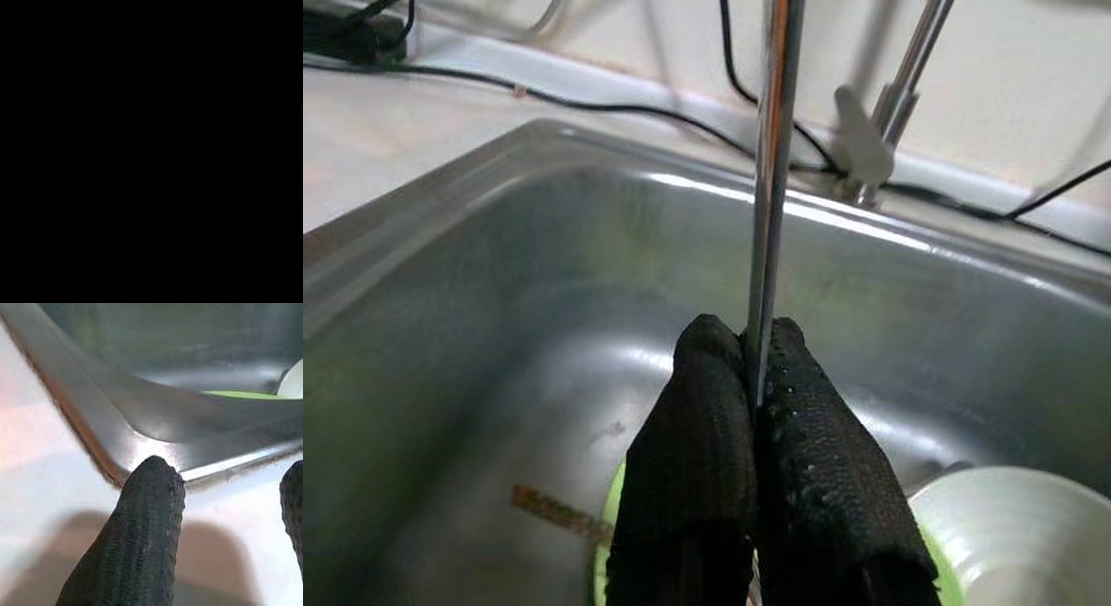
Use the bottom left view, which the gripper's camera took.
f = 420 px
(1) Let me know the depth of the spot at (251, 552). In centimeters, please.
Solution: 12.6 centimeters
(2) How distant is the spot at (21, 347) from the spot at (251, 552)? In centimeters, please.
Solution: 18.1 centimeters
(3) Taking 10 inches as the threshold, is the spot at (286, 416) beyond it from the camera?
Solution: No
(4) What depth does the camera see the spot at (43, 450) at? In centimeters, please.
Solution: 16.0 centimeters
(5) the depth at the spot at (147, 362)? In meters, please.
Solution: 0.556 meters
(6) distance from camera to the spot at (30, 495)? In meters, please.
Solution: 0.140 meters
